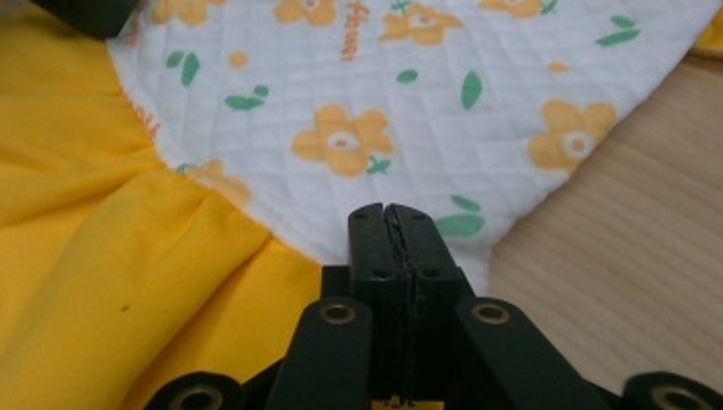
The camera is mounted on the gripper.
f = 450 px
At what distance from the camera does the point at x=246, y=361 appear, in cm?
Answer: It's 9.4 cm away.
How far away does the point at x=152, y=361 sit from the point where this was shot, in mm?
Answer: I'd say 94 mm.
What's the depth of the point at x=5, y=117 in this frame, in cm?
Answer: Maybe 14.6 cm.
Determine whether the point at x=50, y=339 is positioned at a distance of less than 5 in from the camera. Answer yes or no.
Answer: Yes
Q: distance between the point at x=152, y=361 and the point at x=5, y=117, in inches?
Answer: roughly 4.4 in
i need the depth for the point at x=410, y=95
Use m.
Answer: Maybe 0.151 m.
